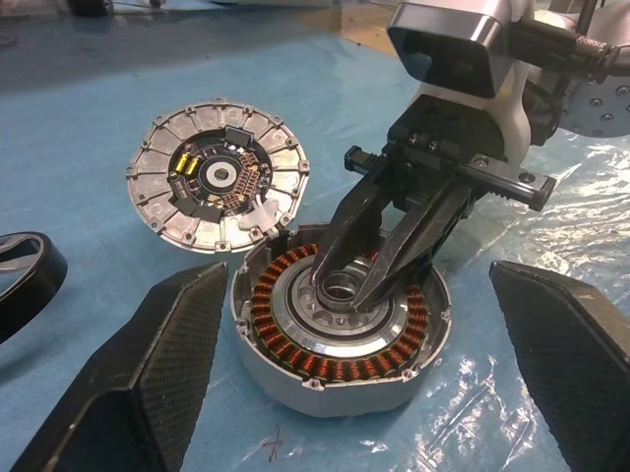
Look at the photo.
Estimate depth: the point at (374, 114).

399 mm

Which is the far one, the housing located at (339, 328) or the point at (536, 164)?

the point at (536, 164)

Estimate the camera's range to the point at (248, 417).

160 mm

